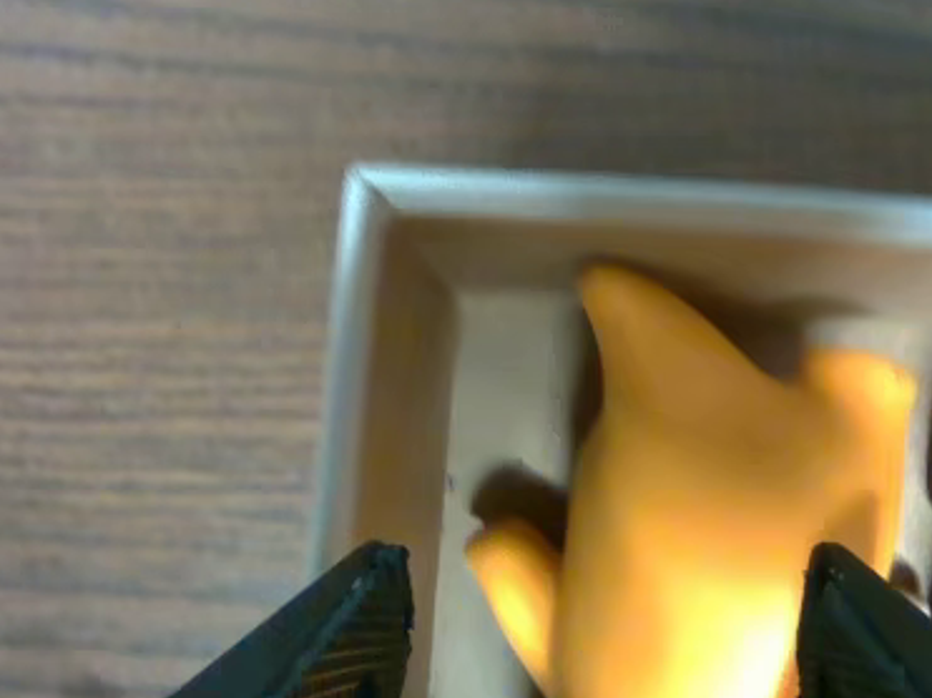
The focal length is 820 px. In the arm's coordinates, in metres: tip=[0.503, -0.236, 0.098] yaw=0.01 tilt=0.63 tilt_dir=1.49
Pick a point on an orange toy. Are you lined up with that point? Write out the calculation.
Orange toy: at (742, 463)
Going straight down, the gripper lands at: (565, 539)
Gap right in the picture ≈ 0.029 m
Gap up in the picture ≈ 0.014 m
Picture right, in the arm's axes = (cos(yaw), sin(yaw)) = (cos(0.01), sin(0.01)) = (1.000, 0.010)
Picture up, in the arm's axes = (-sin(yaw), cos(yaw)) = (-0.010, 1.000)
Move = gap right × picture right + gap up × picture up = 0.029 × (1.000, 0.010) + 0.014 × (-0.010, 1.000) = (0.029, 0.014) m
Goal = tip + move = (0.503, -0.236) + (0.029, 0.014) = (0.532, -0.222) m
Distance to move = √(0.029² + 0.014²) = 0.032 m
Lined up (within 0.02 m)? 0.032 ≥ 0.02, so no
